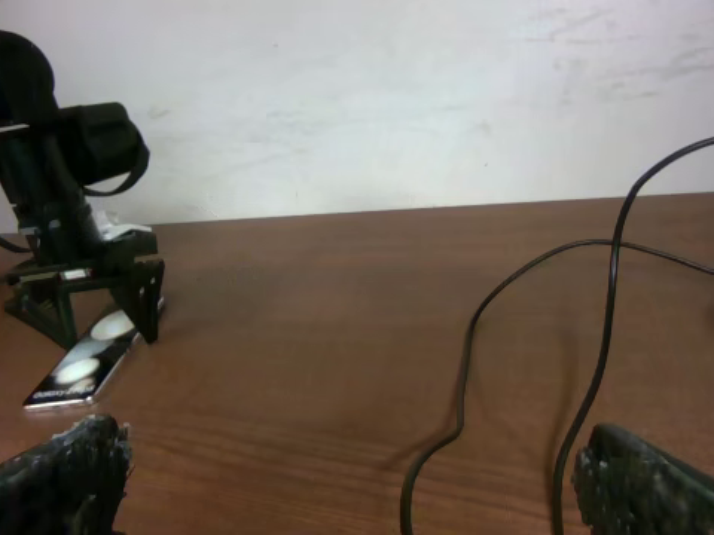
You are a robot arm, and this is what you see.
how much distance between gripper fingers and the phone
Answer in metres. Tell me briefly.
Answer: roughly 0.435 metres
